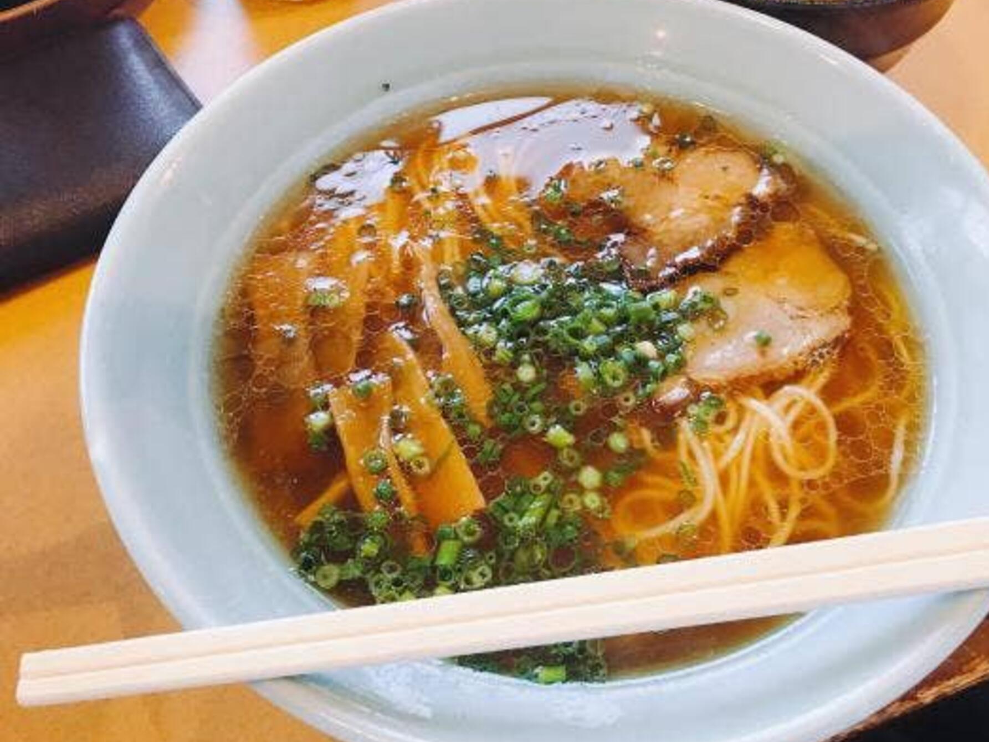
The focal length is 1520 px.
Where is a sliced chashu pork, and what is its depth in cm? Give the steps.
Pixel: (682, 208)
Edges: (571, 192), (789, 187)
Apparent size = √((789 - 571)² + (192 - 187)²) = 218 px
Actual size ≈ 5.0 cm
Depth = focal length × actual size / apparent size = 1520 × 5.0 / 218 = 34.9 cm
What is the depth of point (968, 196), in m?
0.314
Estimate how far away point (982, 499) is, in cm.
28.6
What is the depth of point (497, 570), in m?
0.297
